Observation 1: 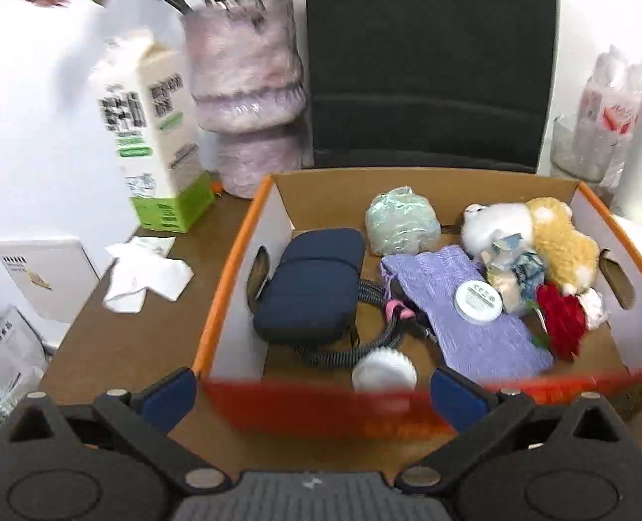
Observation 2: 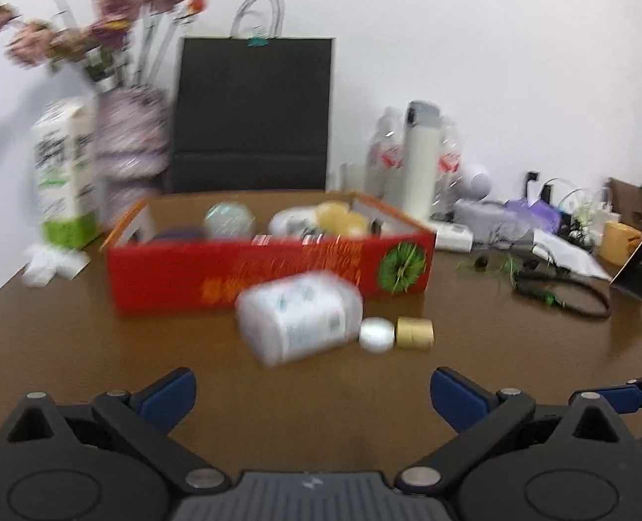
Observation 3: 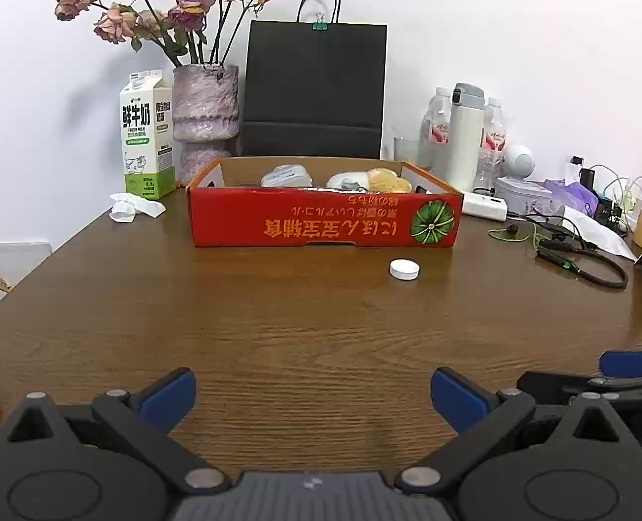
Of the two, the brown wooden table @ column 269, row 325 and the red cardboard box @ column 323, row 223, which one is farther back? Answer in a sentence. Looking at the brown wooden table @ column 269, row 325 and the red cardboard box @ column 323, row 223, the one further back is the red cardboard box.
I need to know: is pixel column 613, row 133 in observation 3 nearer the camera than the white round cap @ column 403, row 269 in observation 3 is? No
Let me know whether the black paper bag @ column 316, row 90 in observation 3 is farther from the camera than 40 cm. Yes
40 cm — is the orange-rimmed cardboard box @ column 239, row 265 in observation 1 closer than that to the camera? Yes
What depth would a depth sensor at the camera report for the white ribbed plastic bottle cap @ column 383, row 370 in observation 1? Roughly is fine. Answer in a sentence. The white ribbed plastic bottle cap @ column 383, row 370 in observation 1 sits 21 cm from the camera.
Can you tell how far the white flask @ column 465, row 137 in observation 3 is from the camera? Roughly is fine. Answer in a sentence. Seen from the camera, the white flask @ column 465, row 137 in observation 3 lies at a depth of 62 cm.
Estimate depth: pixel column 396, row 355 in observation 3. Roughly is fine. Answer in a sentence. Seen from the camera, pixel column 396, row 355 in observation 3 lies at a depth of 26 cm.
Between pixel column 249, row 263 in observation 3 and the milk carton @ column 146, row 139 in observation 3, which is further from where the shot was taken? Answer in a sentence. Of the pair the milk carton @ column 146, row 139 in observation 3 and pixel column 249, row 263 in observation 3, the one farther out is the milk carton @ column 146, row 139 in observation 3.
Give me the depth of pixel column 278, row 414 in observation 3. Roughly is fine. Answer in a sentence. As far as I can tell, pixel column 278, row 414 in observation 3 is 20 cm from the camera.
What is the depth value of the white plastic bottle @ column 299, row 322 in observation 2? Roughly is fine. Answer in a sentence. Relative to the camera, the white plastic bottle @ column 299, row 322 in observation 2 sits at a depth of 26 cm.
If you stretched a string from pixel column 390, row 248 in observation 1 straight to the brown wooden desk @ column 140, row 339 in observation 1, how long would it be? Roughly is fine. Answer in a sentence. In the real scene, pixel column 390, row 248 in observation 1 and the brown wooden desk @ column 140, row 339 in observation 1 are separated by 23 cm, point to point.
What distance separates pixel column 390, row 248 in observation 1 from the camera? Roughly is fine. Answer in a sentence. The image puts pixel column 390, row 248 in observation 1 at a depth of 31 cm.
